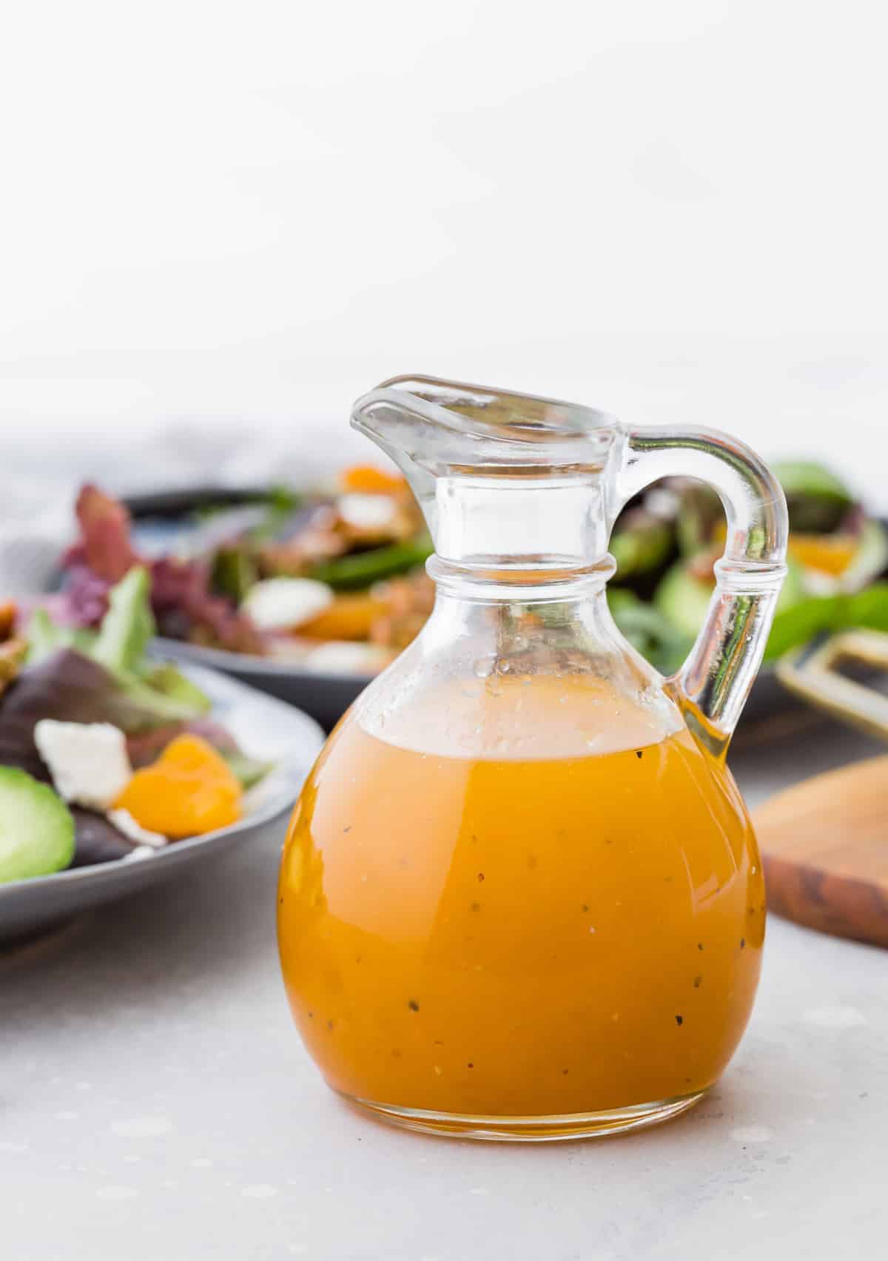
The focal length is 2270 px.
Comparing the spot at (461, 932) with the mandarin orange segment @ (183, 791), the nearer to the camera is the spot at (461, 932).
The range from the camera to the pitcher base @ (530, 1122) is 0.42 meters.
The estimated depth of the pour spout @ (496, 467) from the camera is 0.41 meters.
A straight line from the mandarin orange segment @ (183, 791) to the pitcher base @ (530, 1122) would be 0.15 meters long.
The z-distance from the camera to the glass pitcher @ (536, 793) is 0.41 meters.
The distance of the glass pitcher @ (536, 793) from the spot at (772, 1020) is about 0.11 meters.
Weighing the spot at (82, 593) against the spot at (772, 1020) for camera distance, the nearer is the spot at (772, 1020).
The Euclidean distance from the glass handle @ (734, 570) to the pour spout @ (496, 467) measures 0.05 meters.
